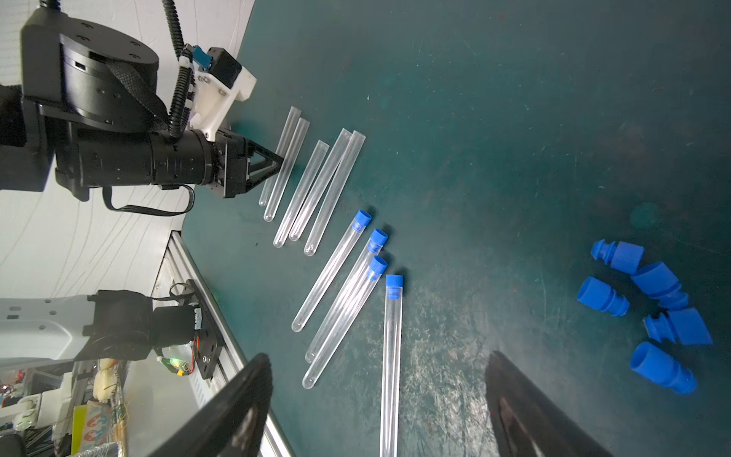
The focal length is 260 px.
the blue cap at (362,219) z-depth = 269 mm.
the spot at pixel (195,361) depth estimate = 431 mm.
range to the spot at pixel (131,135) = 232 mm.
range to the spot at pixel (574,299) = 163 mm.
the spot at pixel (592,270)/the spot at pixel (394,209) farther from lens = The spot at pixel (394,209).
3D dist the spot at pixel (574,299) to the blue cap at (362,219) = 181 mm.
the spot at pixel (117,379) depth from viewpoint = 683 mm.
